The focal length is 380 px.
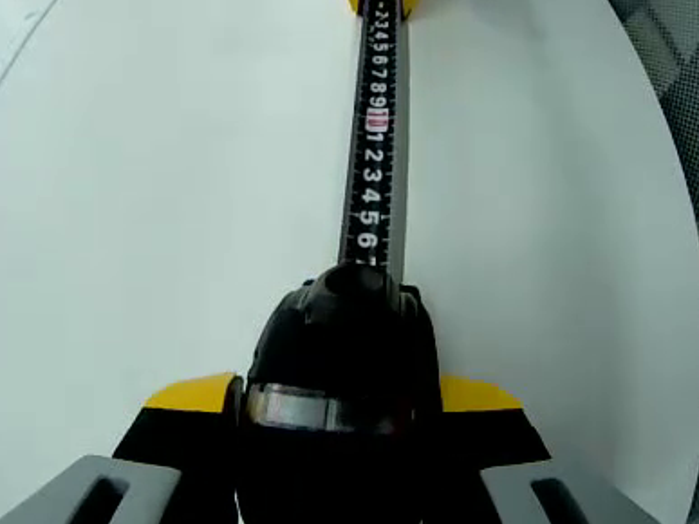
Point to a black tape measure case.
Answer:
[333, 414]

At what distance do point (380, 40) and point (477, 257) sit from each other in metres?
0.139

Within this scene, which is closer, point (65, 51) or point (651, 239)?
point (651, 239)

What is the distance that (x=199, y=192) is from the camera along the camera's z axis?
0.186m

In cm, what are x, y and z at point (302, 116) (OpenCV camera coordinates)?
(-2.6, -7.8, 19.4)

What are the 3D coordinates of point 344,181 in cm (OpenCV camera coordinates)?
(-0.3, -3.9, 18.3)

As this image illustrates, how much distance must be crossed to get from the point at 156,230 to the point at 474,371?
0.171 meters

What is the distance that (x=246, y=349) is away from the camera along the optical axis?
16.4 centimetres

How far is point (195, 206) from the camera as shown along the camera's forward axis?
0.605 ft

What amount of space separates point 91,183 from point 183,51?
111mm

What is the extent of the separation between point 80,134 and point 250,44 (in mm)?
135

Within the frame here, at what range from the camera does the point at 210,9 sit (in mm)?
228

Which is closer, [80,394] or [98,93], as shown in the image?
[80,394]

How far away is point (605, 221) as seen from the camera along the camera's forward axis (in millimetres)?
170

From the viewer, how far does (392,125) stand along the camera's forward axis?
7.26 inches

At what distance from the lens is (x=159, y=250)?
0.584 feet

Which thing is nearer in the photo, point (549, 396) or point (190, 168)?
point (549, 396)

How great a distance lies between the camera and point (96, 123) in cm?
20.5
